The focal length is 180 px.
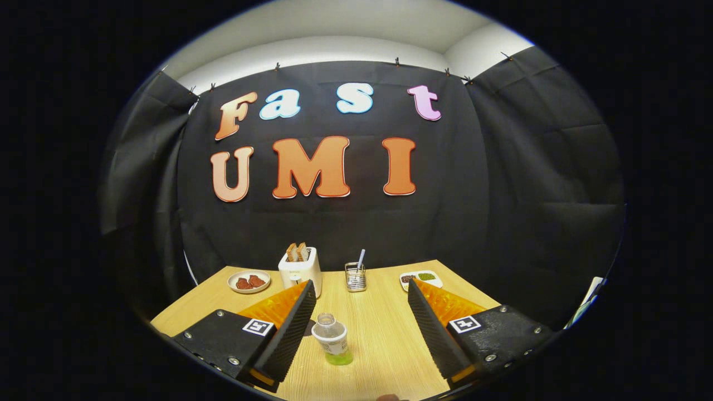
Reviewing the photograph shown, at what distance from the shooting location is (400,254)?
0.81 metres

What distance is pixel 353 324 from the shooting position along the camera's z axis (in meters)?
0.40

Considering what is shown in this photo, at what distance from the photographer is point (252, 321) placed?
6.3 cm

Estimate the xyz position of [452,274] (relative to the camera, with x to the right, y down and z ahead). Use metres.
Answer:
(0.379, 0.321, 0.654)

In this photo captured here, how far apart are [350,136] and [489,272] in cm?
109.2

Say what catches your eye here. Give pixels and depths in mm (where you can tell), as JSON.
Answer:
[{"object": "dark coaster", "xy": [308, 328]}, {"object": "juice bottle", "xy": [333, 341], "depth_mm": 231}]

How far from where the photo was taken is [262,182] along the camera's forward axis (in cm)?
76.3

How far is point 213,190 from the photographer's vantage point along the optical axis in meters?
0.77

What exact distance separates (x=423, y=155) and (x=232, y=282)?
108.0cm

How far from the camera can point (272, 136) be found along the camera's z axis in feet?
2.46

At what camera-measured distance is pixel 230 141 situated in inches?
29.15

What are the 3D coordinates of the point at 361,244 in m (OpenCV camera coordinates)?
(-0.001, 0.185, 0.797)

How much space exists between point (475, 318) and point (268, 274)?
0.80 m

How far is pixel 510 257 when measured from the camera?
0.67 m

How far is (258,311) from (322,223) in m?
0.71
